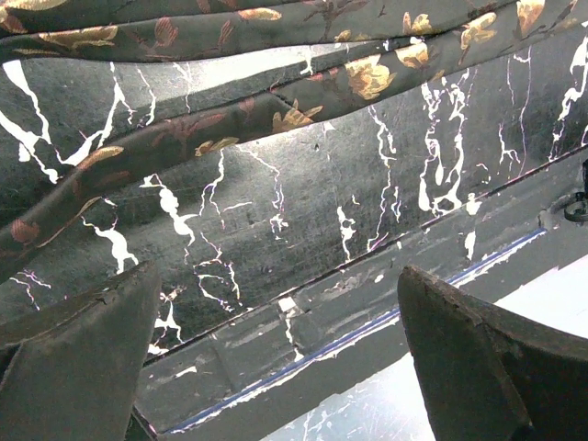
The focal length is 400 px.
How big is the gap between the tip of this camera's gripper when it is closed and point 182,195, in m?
0.083

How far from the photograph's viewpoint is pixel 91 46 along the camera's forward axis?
157 millimetres

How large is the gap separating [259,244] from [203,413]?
13.5 centimetres

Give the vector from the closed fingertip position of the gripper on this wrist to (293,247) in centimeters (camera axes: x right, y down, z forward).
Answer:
(0.6, -0.2, 10.1)

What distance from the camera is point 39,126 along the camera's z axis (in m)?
0.166

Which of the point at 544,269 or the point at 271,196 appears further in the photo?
the point at 544,269

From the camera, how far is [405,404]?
1.260 ft

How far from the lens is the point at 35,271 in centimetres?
18.8

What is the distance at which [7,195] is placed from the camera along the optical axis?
6.71 inches

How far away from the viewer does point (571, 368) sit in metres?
0.060

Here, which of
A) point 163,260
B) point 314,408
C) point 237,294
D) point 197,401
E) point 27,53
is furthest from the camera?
point 314,408

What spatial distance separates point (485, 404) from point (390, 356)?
269 mm

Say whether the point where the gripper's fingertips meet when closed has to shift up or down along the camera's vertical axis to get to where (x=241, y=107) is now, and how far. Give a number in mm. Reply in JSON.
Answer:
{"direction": "up", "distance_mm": 74}

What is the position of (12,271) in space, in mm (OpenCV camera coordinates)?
(-132, 24, 181)

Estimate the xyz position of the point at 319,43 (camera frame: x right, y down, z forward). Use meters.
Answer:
(0.013, -0.091, 0.205)

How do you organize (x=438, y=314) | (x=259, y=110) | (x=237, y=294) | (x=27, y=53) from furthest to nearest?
1. (x=237, y=294)
2. (x=259, y=110)
3. (x=27, y=53)
4. (x=438, y=314)

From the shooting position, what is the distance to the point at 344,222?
0.259 m

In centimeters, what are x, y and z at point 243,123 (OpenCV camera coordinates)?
(-2.5, -4.8, 19.6)

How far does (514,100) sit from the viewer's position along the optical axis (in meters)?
0.282

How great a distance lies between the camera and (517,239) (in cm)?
35.4

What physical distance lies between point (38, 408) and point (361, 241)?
221 millimetres

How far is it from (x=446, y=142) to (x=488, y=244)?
11.8 centimetres

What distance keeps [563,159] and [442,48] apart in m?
0.190

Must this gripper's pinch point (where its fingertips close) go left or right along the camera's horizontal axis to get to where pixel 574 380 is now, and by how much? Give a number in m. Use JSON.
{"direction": "right", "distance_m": 0.048}

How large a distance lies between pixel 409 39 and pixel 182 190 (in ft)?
0.495

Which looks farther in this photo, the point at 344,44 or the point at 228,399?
the point at 228,399

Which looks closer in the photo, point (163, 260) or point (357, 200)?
point (163, 260)
